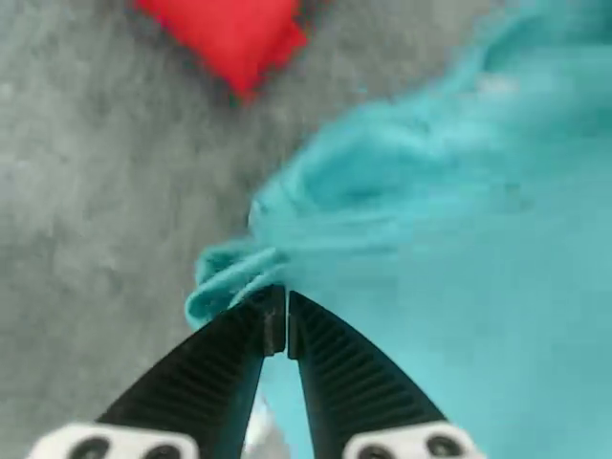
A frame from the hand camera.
The red shirt located at (229, 33) lies at roughly 11 centimeters from the camera.
The picture puts the point at (4, 435) at a depth of 20 centimeters.
The depth of the point at (147, 276) is 16 centimeters.
Going straight from the red shirt located at (229, 33) to the point at (360, 341) covers 8 centimeters.
The vector from the point at (166, 154) to the point at (147, 276) has a length of 5 centimeters.
In this photo, of the point at (166, 154) and the point at (225, 50), the one closer to the camera is the point at (225, 50).
The point at (360, 341) sits 11 centimeters from the camera.
The distance of the point at (4, 435) from the point at (225, 50) is about 21 centimeters.
